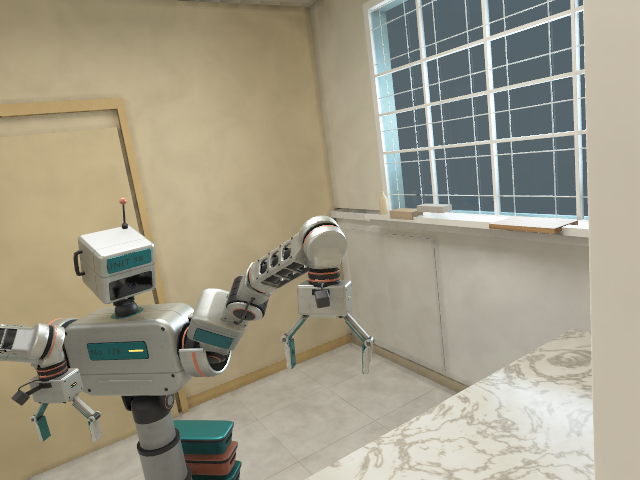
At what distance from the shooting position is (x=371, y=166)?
3.57 m

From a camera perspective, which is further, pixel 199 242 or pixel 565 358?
pixel 199 242

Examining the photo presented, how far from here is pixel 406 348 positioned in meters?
3.68

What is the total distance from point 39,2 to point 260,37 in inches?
58.83

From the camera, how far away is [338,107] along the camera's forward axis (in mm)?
3763

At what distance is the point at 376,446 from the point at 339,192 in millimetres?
2793

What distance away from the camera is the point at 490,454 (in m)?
1.33

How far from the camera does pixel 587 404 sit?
4.920 ft

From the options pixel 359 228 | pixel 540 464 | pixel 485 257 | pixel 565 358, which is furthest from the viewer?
pixel 359 228

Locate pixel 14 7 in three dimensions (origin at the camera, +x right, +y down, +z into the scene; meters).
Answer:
(-1.846, -1.405, 2.762)

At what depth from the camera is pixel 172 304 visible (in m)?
1.50

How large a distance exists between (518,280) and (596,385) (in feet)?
8.53

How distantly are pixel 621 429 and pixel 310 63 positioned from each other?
3.96 meters

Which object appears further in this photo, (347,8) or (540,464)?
(347,8)

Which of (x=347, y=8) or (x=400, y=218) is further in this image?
(x=347, y=8)

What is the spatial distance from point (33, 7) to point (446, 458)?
3.32 m

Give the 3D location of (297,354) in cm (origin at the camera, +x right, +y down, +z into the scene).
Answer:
(-20.0, 101.6, 405.7)

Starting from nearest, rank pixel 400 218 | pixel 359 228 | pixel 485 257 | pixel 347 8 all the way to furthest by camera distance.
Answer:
pixel 485 257
pixel 400 218
pixel 347 8
pixel 359 228

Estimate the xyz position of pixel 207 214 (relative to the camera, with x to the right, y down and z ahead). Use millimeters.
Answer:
(-865, -196, 3514)

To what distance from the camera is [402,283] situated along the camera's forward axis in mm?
3543

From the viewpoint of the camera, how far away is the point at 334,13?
3.54 m

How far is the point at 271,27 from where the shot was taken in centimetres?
365.3

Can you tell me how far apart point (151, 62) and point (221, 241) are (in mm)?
1376
